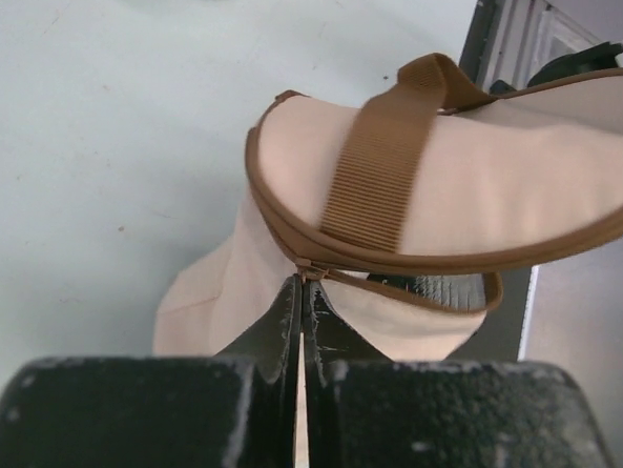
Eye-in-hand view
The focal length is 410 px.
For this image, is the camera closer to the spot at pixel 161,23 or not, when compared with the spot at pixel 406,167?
no
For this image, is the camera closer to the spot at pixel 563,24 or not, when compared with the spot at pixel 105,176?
no
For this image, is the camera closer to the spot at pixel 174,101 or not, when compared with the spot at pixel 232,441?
no
